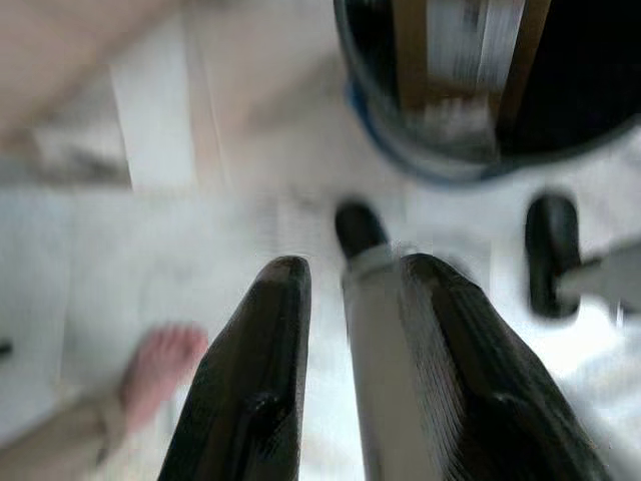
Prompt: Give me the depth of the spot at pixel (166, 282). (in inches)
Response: about 25.9 in

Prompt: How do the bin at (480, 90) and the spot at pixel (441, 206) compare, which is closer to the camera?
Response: the bin at (480, 90)

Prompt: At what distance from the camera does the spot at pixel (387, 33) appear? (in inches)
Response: about 19.0 in

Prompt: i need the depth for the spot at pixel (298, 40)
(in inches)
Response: about 24.1 in

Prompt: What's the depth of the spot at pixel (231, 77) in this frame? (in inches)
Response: about 24.6 in

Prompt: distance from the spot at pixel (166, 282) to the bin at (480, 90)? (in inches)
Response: about 21.1 in

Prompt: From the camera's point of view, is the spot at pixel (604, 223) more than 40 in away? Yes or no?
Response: no

